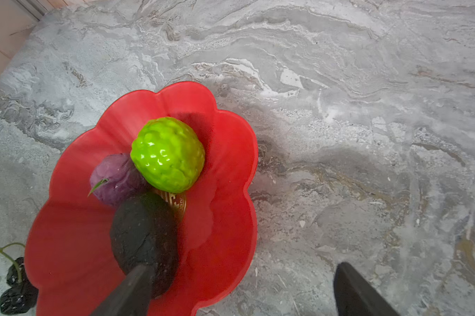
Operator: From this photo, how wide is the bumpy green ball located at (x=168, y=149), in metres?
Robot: 0.068
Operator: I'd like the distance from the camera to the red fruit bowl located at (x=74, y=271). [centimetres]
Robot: 23.8
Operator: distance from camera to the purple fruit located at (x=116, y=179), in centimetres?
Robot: 24.1
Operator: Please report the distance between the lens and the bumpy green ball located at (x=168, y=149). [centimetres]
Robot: 21.7
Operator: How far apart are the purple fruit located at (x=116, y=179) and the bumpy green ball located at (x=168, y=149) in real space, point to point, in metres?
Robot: 0.071
